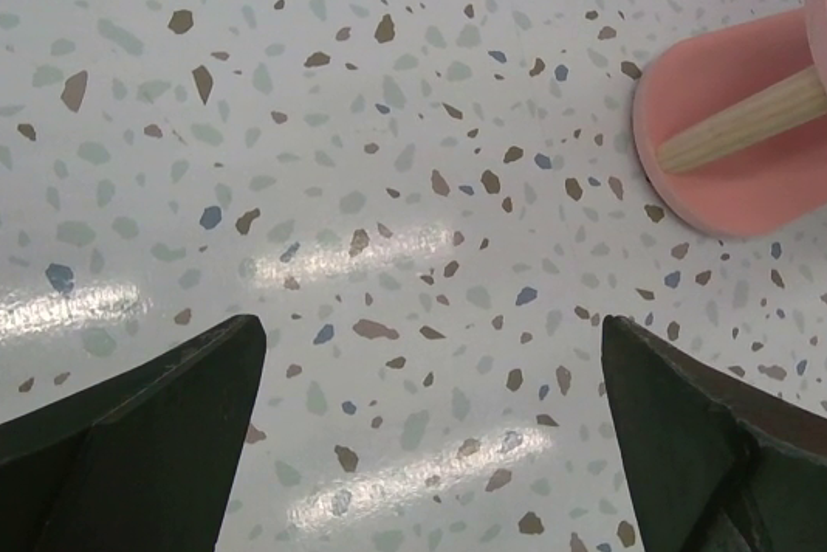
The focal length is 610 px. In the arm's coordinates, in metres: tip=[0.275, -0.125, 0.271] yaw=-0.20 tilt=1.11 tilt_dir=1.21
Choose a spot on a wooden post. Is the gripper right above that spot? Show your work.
Wooden post: pixel (779, 107)
Going straight down, the gripper lands at: (315, 359)
Offset right in the image: about 0.260 m
Offset up in the image: about 0.152 m
Image right, in the arm's axes = (cos(yaw), sin(yaw)) = (cos(-0.20), sin(-0.20)) = (0.980, -0.199)
Image up, in the arm's axes = (-sin(yaw), cos(yaw)) = (0.199, 0.980)
Move = offset right * image right + offset up * image up = 0.260 * (0.980, -0.199) + 0.152 * (0.199, 0.980) = (0.285, 0.097) m
New position = tip + move = (0.275, -0.125) + (0.285, 0.097) = (0.560, -0.028) m
Distance to move = sqrt(0.285^2 + 0.097^2) = 0.301 m
Lined up (within 0.02 m)? 0.301 >= 0.02, so no
